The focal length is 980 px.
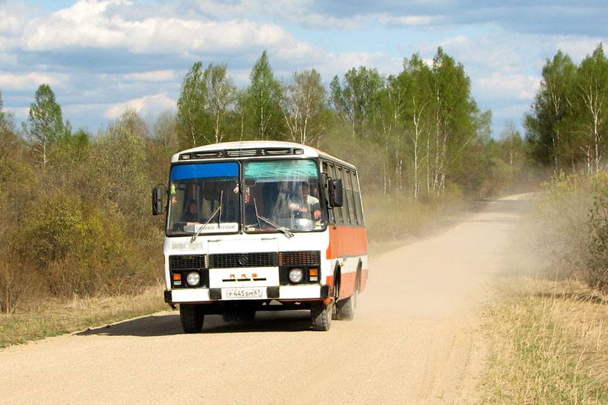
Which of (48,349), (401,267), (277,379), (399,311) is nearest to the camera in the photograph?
(277,379)

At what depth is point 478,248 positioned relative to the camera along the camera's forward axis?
139ft

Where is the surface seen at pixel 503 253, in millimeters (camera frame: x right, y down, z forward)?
(7466, 1906, 37434)

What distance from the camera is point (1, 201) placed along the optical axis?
3229 cm

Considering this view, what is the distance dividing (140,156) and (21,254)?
12619mm

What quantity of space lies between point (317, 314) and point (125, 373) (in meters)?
5.04

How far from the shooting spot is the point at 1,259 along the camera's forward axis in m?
26.6

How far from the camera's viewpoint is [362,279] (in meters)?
20.6

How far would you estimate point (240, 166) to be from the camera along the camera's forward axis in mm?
15927

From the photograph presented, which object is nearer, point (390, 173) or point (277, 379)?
point (277, 379)

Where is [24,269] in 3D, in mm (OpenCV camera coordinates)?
(-7473, 1801, 26087)

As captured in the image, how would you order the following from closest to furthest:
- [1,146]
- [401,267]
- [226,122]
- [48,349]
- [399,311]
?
[48,349] < [399,311] < [401,267] < [1,146] < [226,122]

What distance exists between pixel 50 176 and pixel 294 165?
22.7 meters

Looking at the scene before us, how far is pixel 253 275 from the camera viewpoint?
50.2 feet

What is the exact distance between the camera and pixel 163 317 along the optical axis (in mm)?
19361

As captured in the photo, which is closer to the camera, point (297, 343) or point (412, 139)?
point (297, 343)

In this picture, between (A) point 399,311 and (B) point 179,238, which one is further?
(A) point 399,311

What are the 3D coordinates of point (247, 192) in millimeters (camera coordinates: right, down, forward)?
(-909, -166, 15741)

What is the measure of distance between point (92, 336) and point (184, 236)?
93.1 inches

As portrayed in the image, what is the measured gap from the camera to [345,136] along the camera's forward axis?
74335 millimetres

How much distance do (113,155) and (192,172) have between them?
2340cm

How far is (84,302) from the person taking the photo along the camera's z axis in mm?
25356

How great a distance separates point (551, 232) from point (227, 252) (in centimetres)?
1298
